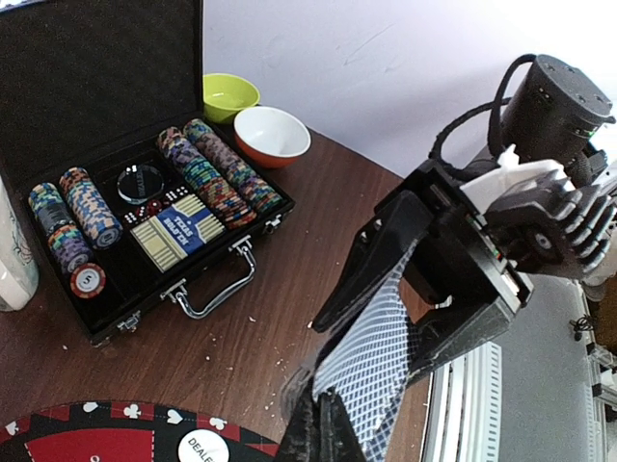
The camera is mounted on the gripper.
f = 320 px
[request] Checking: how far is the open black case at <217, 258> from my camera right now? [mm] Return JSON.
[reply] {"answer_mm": 349}
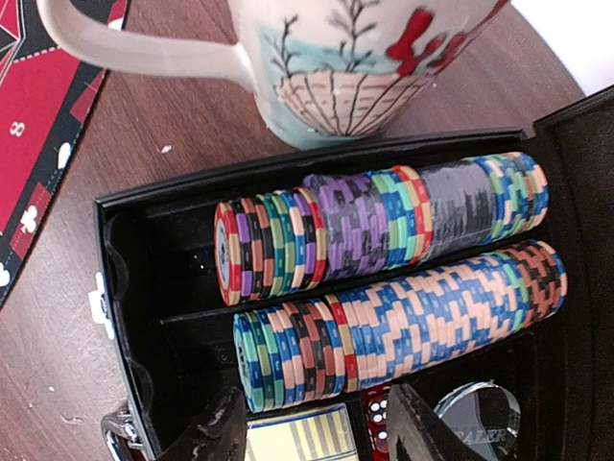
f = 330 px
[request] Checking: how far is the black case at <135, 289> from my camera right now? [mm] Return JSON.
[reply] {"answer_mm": 113}
